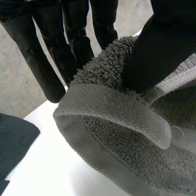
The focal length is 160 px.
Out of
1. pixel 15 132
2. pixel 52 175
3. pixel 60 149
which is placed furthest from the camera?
pixel 15 132

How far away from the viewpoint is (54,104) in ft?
1.78

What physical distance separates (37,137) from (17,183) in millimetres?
122

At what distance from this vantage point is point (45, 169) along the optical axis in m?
0.29

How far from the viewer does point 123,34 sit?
76.0 centimetres

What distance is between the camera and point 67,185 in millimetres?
237

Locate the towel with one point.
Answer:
(130, 155)

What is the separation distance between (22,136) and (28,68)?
297mm

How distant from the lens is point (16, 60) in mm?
563

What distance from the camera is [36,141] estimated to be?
38.5cm

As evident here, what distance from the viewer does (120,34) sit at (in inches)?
29.60

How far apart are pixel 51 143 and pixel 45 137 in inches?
1.62

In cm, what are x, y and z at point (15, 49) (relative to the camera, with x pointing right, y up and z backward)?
(-28.8, 16.9, -55.5)

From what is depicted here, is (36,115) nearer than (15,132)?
No

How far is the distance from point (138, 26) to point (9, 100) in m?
0.67

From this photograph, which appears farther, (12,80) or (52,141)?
(12,80)

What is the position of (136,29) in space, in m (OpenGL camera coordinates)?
(0.191, 0.341, -0.794)

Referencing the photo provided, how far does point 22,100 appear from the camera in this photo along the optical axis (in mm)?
596
